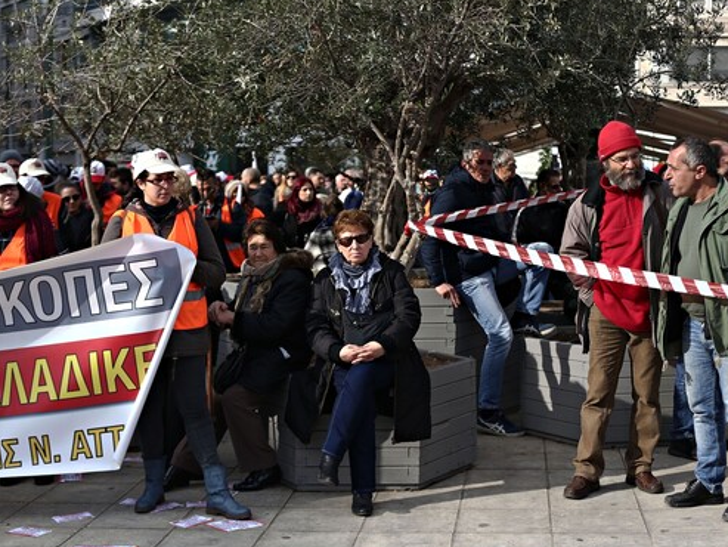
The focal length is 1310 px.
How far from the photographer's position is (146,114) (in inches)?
420

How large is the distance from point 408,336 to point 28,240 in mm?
2185

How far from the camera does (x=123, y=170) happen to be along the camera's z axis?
12.4 m

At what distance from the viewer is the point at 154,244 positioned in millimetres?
6527

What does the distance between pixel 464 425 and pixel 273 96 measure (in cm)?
326

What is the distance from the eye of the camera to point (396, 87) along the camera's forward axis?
9436mm

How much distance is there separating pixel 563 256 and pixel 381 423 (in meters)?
1.31

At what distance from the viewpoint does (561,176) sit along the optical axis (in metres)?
16.2

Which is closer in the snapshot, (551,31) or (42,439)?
(42,439)

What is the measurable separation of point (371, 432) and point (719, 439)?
5.73 ft

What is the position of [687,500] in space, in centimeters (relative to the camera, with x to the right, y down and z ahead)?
(161, 113, 656)

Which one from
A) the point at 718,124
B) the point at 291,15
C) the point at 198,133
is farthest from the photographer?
the point at 718,124

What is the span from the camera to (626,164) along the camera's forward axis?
6.67 metres

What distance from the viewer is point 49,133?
11.8m

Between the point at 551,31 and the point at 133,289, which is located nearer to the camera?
the point at 133,289

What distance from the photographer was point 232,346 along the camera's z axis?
8.65 metres

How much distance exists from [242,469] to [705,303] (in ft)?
8.67

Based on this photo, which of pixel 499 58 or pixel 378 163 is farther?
pixel 378 163

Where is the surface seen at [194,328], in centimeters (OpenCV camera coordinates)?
(-86, 28, 662)

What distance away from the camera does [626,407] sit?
797cm

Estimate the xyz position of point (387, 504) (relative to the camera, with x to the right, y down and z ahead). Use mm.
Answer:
(122, 1195, 6805)

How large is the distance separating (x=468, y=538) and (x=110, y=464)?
1.82m

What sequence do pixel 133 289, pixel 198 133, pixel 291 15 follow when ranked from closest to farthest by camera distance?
pixel 133 289 → pixel 291 15 → pixel 198 133
